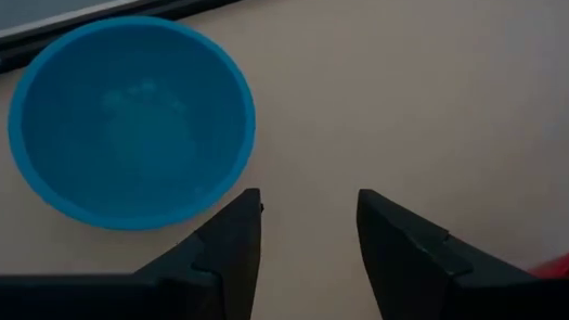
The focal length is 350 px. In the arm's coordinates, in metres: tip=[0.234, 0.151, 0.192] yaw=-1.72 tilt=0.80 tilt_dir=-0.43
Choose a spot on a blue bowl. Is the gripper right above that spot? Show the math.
Blue bowl: pixel (131, 116)
Going straight down, the gripper lands at: (231, 266)
Gap right in the picture ≈ -0.093 m
Gap up in the picture ≈ 0.116 m
Picture right, in the arm's axes = (cos(yaw), sin(yaw)) = (cos(-1.72), sin(-1.72)) = (-0.149, -0.989)
Picture up, in the arm's axes = (-sin(yaw), cos(yaw)) = (0.989, -0.149)
Move = gap right × picture right + gap up × picture up = -0.093 × (-0.149, -0.989) + 0.116 × (0.989, -0.149) = (0.129, 0.075) m
Goal = tip + move = (0.234, 0.151) + (0.129, 0.075) = (0.363, 0.226) m
Length of the move = √(0.129² + 0.075²) = 0.149 m
Lined up (within 0.02 m)? 0.149 ≥ 0.02, so no
